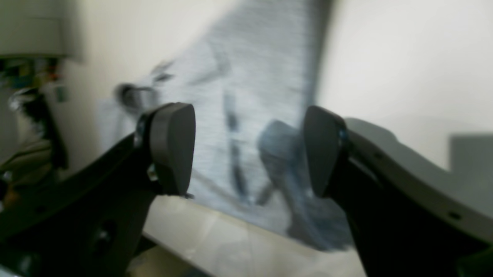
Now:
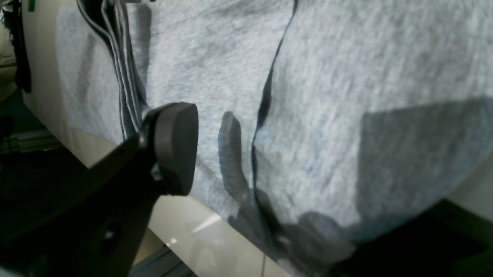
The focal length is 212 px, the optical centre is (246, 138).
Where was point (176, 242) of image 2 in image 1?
[196, 252]
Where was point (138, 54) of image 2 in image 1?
hidden
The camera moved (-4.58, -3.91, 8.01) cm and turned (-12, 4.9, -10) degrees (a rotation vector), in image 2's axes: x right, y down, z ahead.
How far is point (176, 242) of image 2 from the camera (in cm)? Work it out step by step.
Match in image 1: (196, 252)
Lens distortion: small
With the camera's turn undone = (196, 252) rotated by (12, -4.9, 10) degrees = (167, 191)
Disparity in y = 191 − 242 = -51 px
Pixels from centre = 191 − 138 = 53 px
Depth = (focal length × move down − pixels from centre × move ahead) / disparity = (212 × (-3.91) − 53 × 8.01) / (-51) = (-828.92 − 424.53) / (-51) = -1253.45 / (-51) = 24.6 cm
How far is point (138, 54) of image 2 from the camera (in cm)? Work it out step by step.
Match in image 1: hidden, so can't triangulate
Depth ≈ 16.0 cm
